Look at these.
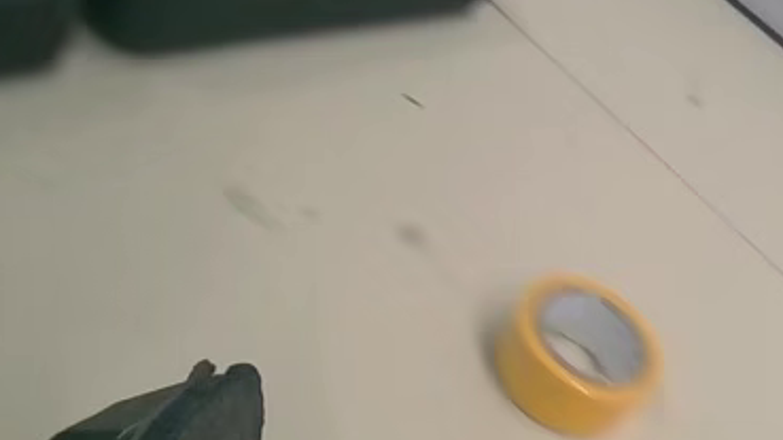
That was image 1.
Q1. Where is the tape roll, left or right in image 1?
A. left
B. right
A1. B

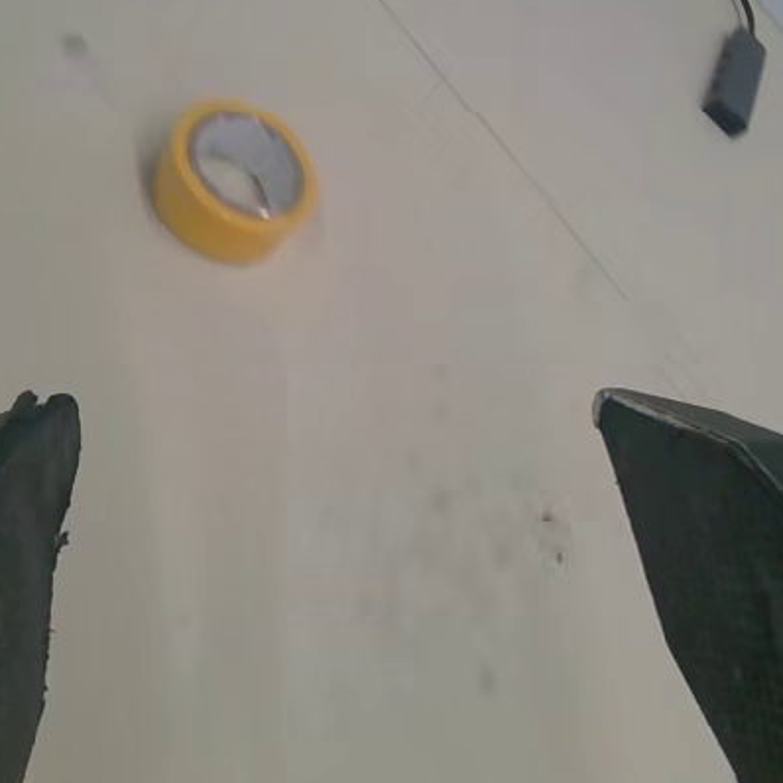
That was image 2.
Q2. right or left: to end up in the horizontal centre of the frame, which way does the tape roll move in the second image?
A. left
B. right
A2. B

